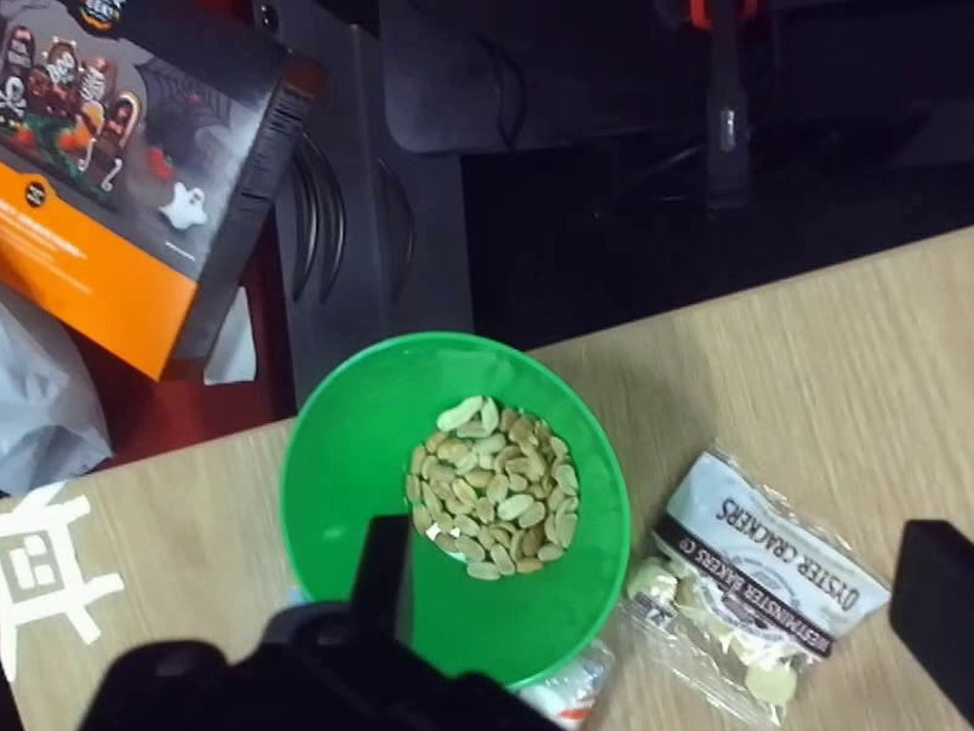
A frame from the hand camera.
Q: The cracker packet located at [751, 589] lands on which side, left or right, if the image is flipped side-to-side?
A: Left.
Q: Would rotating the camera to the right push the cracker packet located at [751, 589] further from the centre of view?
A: No.
